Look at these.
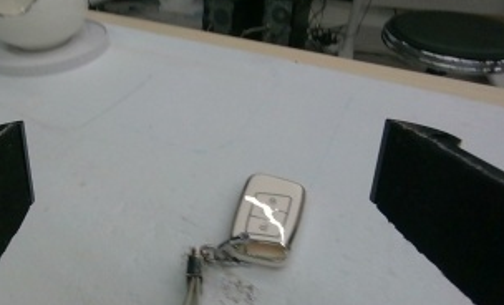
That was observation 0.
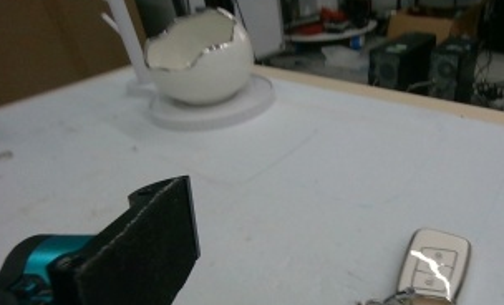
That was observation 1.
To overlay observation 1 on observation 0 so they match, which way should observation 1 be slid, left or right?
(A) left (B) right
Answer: A
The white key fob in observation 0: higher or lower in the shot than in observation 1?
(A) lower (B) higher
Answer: B
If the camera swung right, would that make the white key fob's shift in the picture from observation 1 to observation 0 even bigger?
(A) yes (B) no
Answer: A
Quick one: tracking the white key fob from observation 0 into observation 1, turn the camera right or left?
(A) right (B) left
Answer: A
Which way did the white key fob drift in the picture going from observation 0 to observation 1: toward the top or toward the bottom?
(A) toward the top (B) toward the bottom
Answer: B
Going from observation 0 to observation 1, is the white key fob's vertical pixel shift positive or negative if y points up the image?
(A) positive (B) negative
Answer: B
